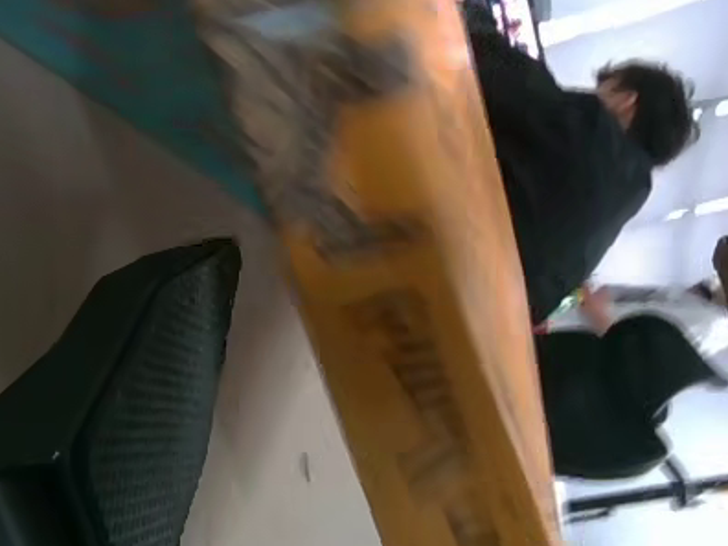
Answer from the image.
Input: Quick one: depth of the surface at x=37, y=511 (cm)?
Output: approx. 6.2 centimeters
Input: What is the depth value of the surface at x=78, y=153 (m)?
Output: approx. 0.126 meters
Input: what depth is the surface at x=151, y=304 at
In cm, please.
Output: approx. 7.7 centimeters
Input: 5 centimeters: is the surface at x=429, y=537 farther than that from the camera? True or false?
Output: true
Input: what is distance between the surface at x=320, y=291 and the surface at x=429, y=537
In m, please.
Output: approx. 0.034 meters
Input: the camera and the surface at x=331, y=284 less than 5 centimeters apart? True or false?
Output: false
